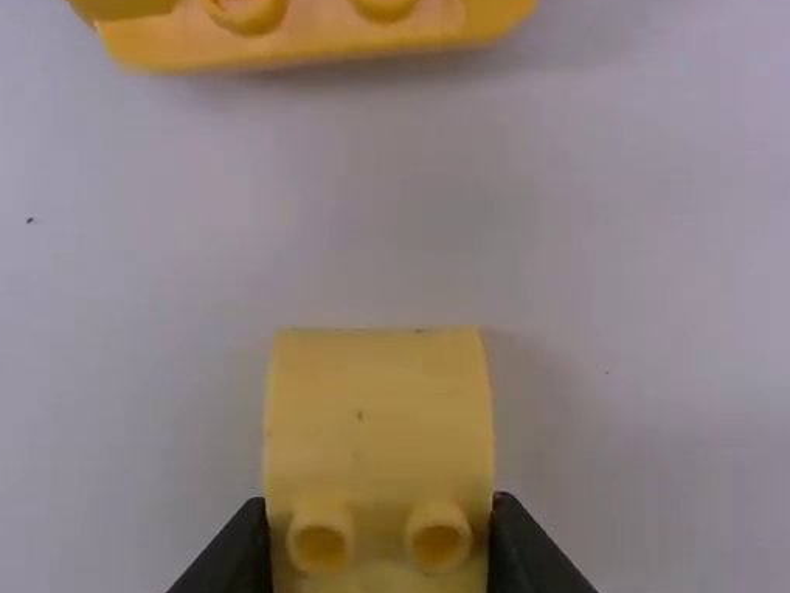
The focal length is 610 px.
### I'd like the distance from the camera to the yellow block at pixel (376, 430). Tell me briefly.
Approximately 3.2 inches.

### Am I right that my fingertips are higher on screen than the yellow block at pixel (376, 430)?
No.

